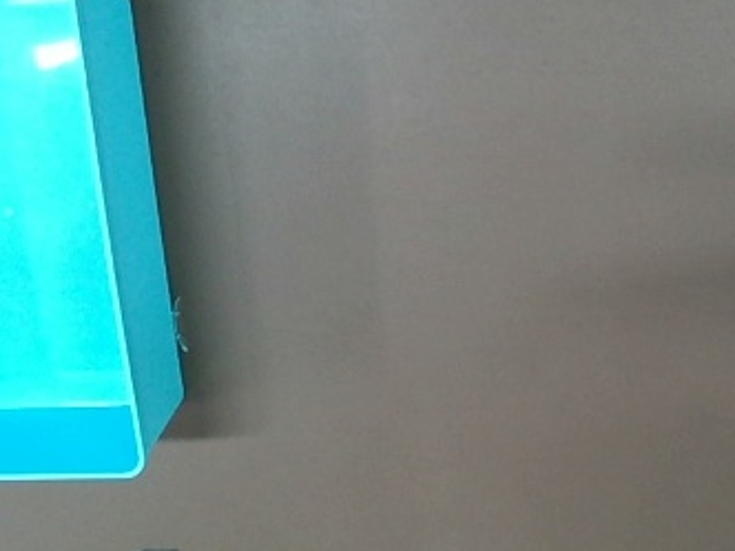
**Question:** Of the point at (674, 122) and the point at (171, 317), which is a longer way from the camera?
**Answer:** point at (171, 317)

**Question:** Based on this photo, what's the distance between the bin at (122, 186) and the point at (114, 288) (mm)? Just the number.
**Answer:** 69

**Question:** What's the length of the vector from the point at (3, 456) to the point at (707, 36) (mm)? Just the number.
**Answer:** 564

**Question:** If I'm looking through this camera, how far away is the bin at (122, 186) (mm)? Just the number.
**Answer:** 581

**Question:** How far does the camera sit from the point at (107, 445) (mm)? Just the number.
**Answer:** 632

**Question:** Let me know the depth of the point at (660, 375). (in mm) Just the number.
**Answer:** 615

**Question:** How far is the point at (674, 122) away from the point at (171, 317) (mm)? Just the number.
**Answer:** 388

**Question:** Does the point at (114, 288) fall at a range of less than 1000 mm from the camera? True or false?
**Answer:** true

